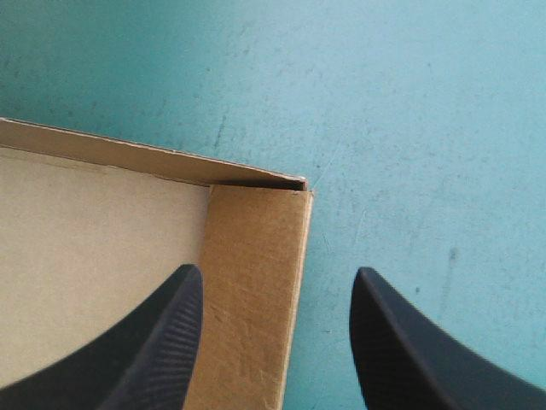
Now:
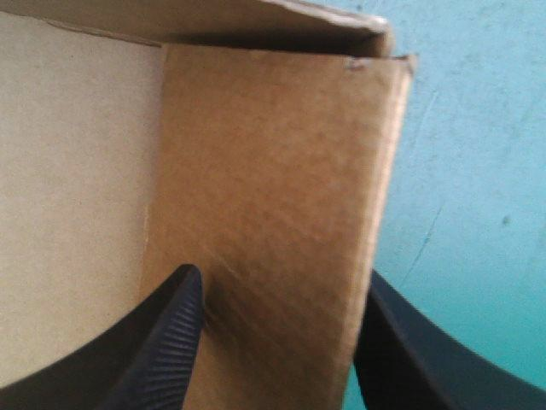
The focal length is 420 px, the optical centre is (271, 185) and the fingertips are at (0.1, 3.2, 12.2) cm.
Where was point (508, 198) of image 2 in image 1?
[416, 275]
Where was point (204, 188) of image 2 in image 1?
[230, 253]
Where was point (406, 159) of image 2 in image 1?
[351, 250]
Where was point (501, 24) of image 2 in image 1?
[397, 174]
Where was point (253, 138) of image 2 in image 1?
[257, 224]
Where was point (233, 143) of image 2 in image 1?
[246, 228]
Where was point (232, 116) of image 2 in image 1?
[246, 216]
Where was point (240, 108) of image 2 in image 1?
[250, 211]
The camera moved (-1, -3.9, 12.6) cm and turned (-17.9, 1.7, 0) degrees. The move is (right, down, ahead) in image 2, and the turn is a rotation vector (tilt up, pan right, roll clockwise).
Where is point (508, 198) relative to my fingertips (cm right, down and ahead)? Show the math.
In image 1: (416, 275)
Lens distortion: small
With the camera's turn undone = (416, 275) rotated by (17.9, -1.7, 0) degrees = (400, 142)
Disparity in x = 400 − 508 = -108 px
Pixels from centre = 400 − 271 = 129 px
Depth = (focal length × move right − pixels from centre × move ahead) / disparity = (420 × (-1) − 129 × 12.6) / (-108) = (-420 − 1625.4) / (-108) = -2045.4 / (-108) = 18.9 cm
Right of the camera = (x − centre x) × depth / focal length = (508 − 271) × 18.9 / 420 = 10.7 cm
Down from the camera = (y − centre y) × depth / focal length = (198 − 185) × 18.9 / 420 = 0.6 cm
From the fingertips = (right, down, depth) − fingertips = (10.7, 0.6, 18.9) − (0.1, 3.2, 12.2) = (10.6, -2.6, 6.7) cm
Between the fingers? no
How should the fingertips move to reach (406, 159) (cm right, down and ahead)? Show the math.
In image 1: (351, 250)
Lens distortion: small
With the camera's turn undone = (351, 250) rotated by (17.9, -1.7, 0) degrees = (338, 118)
Disparity in x = 338 − 406 = -68 px
Pixels from centre = 338 − 271 = 67 px
Depth = (focal length × move right − pixels from centre × move ahead) / disparity = (420 × (-1) − 67 × 12.6) / (-68) = (-420 − 844.2) / (-68) = -1264.2 / (-68) = 18.6 cm
Right of the camera = (x − centre x) × depth / focal length = (406 − 271) × 18.6 / 420 = 6.0 cm
Down from the camera = (y − centre y) × depth / focal length = (159 − 185) × 18.6 / 420 = -1.2 cm
From the fingertips = (right, down, depth) − fingertips = (6.0, -1.2, 18.6) − (0.1, 3.2, 12.2) = (5.9, -4.4, 6.4) cm
Between the fingers? no
